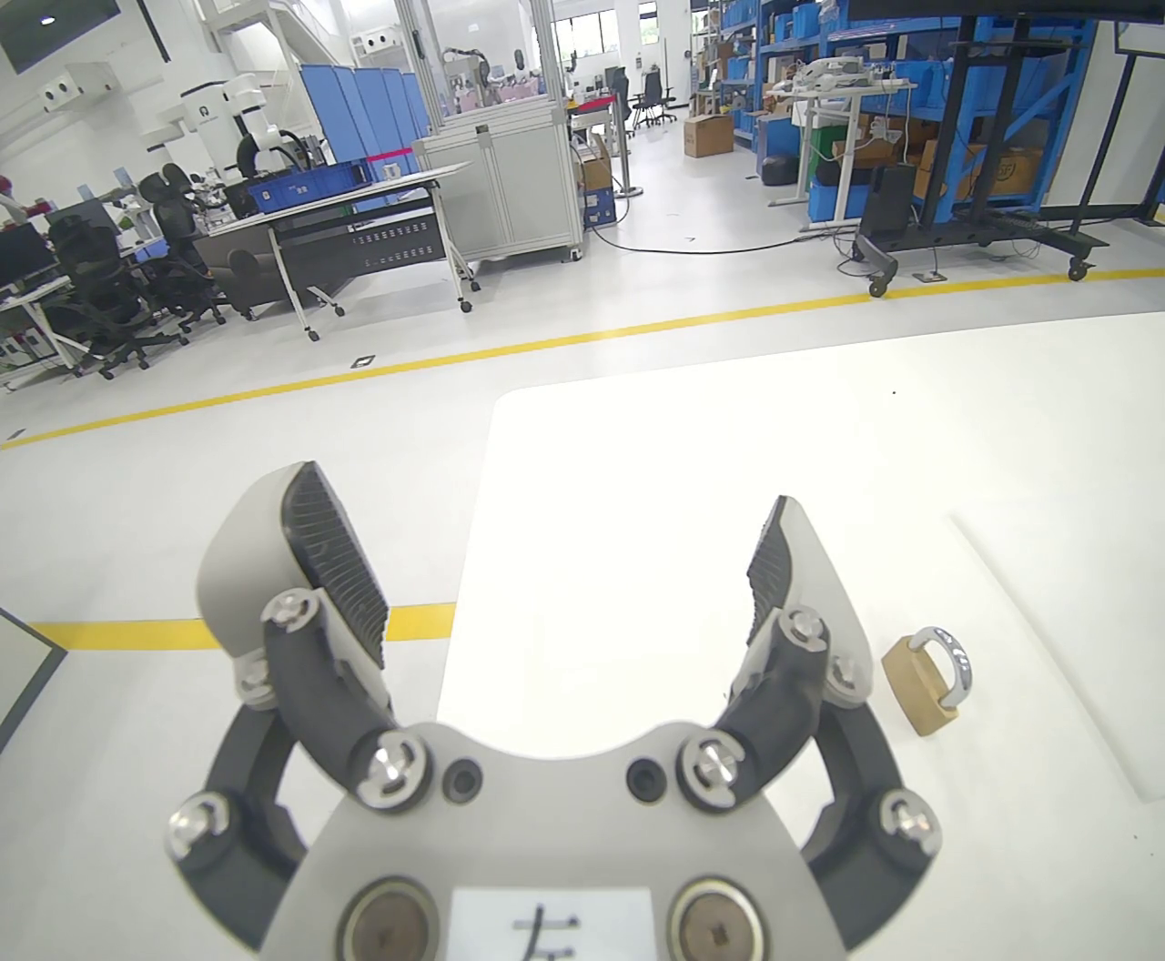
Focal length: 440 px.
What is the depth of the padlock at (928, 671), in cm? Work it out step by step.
Real size: about 4.4 cm
Opposite edges: (910, 635), (952, 719)
Size in pixels = sqrt((952 - 910)^2 + (719 - 635)^2) = 94 px
Distance from the camera = focal length * real size / size in pixels = 440 * 4.4 / 94 = 20.6 cm
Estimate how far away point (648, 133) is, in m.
5.601
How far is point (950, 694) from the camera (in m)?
0.204
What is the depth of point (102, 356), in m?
3.088
